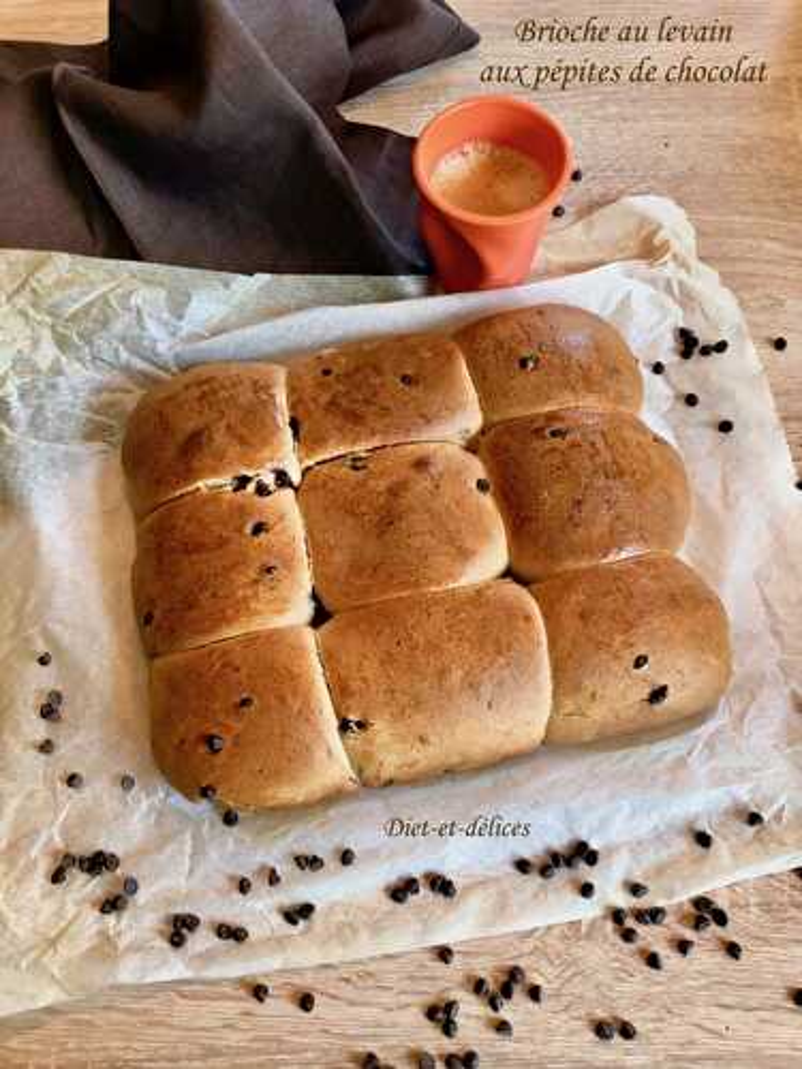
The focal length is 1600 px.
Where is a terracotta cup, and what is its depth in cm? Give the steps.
Location: (477, 234)
Opposite edges: (469, 289), (507, 97)
Apparent span = √((507 - 469)² + (289 - 97)²) = 196 px
Physical span ≈ 8.4 cm
Depth = focal length × physical span / apparent span = 1600 × 8.4 / 196 = 68.6 cm
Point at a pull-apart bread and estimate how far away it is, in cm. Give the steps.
Location: (413, 561)
Opposite edges: (135, 603), (687, 518)
Apparent span = √((687 - 135)² + (603 - 518)²) = 559 px
Physical span ≈ 22.4 cm
Depth = focal length × physical span / apparent span = 1600 × 22.4 / 559 = 64.1 cm
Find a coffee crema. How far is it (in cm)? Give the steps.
Location: (490, 178)
Opposite edges: (433, 174), (548, 184)
Apparent span = √((548 - 433)² + (184 - 174)²) = 115 px
Physical span ≈ 5.0 cm
Depth = focal length × physical span / apparent span = 1600 × 5.0 / 115 = 69.6 cm
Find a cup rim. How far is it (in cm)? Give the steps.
Location: (475, 214)
Opposite edges: (413, 167), (572, 157)
Apparent span = √((572 - 413)² + (167 - 157)²) = 159 px
Physical span ≈ 6.6 cm
Depth = focal length × physical span / apparent span = 1600 × 6.6 / 159 = 66.4 cm
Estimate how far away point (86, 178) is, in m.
0.712
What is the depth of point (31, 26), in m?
0.799
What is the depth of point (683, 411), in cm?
71.7
